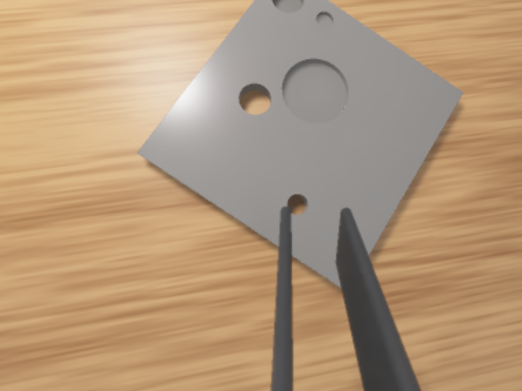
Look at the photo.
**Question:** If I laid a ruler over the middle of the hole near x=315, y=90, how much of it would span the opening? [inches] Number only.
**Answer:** 2.1

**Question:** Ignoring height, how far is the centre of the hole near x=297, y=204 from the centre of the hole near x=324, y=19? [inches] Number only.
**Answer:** 6.0

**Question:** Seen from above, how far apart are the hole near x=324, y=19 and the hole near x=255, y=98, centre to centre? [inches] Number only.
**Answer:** 3.5

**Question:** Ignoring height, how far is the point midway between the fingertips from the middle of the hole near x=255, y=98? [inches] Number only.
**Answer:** 3.8

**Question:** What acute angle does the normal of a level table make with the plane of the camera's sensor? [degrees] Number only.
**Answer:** 87

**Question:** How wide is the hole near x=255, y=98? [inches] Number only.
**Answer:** 1.0

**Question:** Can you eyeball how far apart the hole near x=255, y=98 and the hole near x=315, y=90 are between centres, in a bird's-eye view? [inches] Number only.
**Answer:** 1.9

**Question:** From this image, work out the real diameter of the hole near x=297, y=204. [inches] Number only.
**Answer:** 0.6

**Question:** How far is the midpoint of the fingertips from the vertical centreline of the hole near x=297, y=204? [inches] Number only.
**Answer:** 0.7

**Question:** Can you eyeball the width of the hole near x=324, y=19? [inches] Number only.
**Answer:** 0.6

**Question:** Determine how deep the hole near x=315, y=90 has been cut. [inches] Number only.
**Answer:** 0.2

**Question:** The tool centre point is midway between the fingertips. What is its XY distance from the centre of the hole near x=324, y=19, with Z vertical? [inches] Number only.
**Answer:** 6.6

